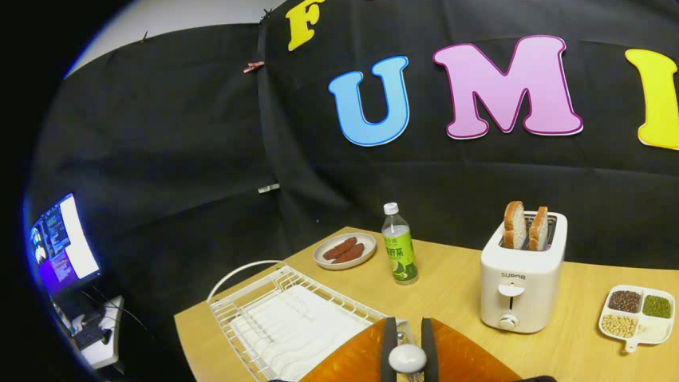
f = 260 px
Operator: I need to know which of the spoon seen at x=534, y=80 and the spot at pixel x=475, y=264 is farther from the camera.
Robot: This photo doesn't show any spoon.
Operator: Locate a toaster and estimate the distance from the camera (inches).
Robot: x=523, y=281, 10 in
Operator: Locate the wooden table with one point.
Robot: x=581, y=364
